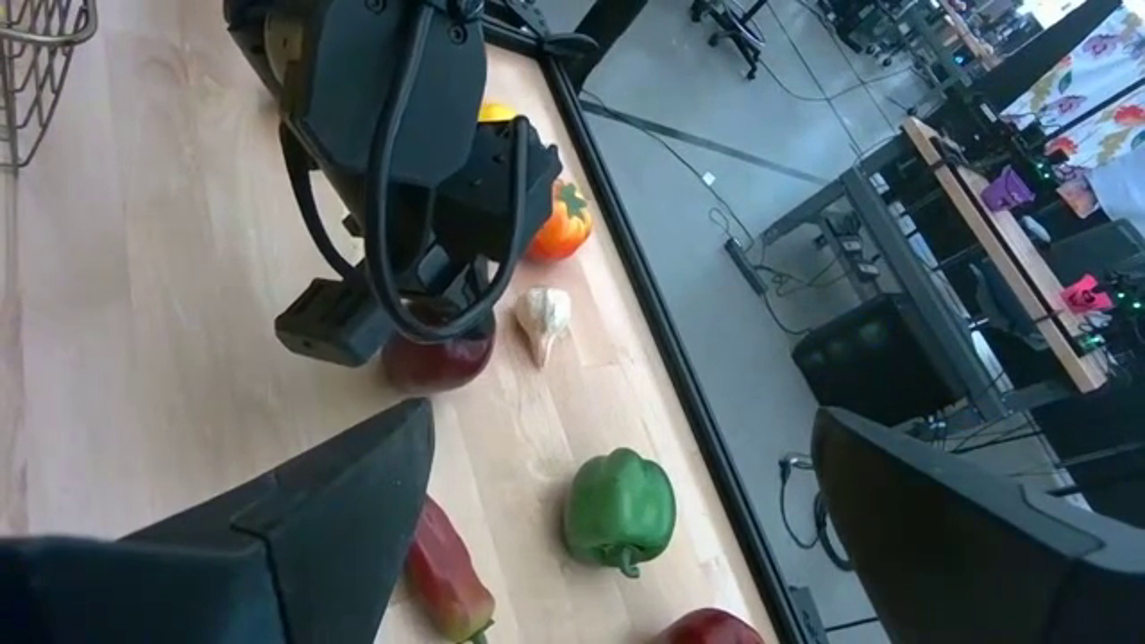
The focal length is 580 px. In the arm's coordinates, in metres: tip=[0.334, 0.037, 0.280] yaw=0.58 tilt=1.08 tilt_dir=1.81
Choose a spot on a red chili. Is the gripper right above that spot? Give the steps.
Red chili: pixel (458, 601)
Where the gripper would land: (310, 625)
Error right in the picture ≈ 0.074 m
Error up in the picture ≈ 0.014 m
Picture right, in the arm's axes = (cos(yaw), sin(yaw)) = (cos(0.58), sin(0.58)) = (0.836, 0.548)
Picture up, in the arm's axes = (-sin(yaw), cos(yaw)) = (-0.548, 0.836)
Move = error right × picture right + error up × picture up = 0.074 × (0.836, 0.548) + 0.014 × (-0.548, 0.836) = (0.054, 0.052) m
New position = tip + move = (0.334, 0.037) + (0.054, 0.052) = (0.388, 0.089) m
Distance to move = √(0.054² + 0.052²) = 0.075 m
Lined up (within 0.02 m)? 0.075 ≥ 0.02, so no
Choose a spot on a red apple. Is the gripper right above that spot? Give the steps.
Red apple: pixel (435, 367)
Where the gripper would land: (310, 625)
Error right in the picture ≈ 0.027 m
Error up in the picture ≈ 0.142 m
Picture right, in the arm's axes = (cos(yaw), sin(yaw)) = (cos(0.58), sin(0.58)) = (0.836, 0.548)
Picture up, in the arm's axes = (-sin(yaw), cos(yaw)) = (-0.548, 0.836)
Move = error right × picture right + error up × picture up = 0.027 × (0.836, 0.548) + 0.142 × (-0.548, 0.836) = (-0.055, 0.134) m
New position = tip + move = (0.334, 0.037) + (-0.055, 0.134) = (0.279, 0.171) m
Distance to move = √((-0.055)² + 0.134²) = 0.145 m
Lined up (within 0.02 m)? 0.145 ≥ 0.02, so no
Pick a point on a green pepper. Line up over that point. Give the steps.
Green pepper: pixel (621, 499)
Where the gripper would land: (310, 625)
Error right in the picture ≈ 0.176 m
Error up in the picture ≈ 0.086 m
Picture right, in the arm's axes = (cos(yaw), sin(yaw)) = (cos(0.58), sin(0.58)) = (0.836, 0.548)
Picture up, in the arm's axes = (-sin(yaw), cos(yaw)) = (-0.548, 0.836)
Move = error right × picture right + error up × picture up = 0.176 × (0.836, 0.548) + 0.086 × (-0.548, 0.836) = (0.100, 0.168) m
New position = tip + move = (0.334, 0.037) + (0.100, 0.168) = (0.434, 0.205) m
Distance to move = √(0.100² + 0.168²) = 0.196 m
Lined up before the move (within 0.02 m)? 0.196 ≥ 0.02, so no
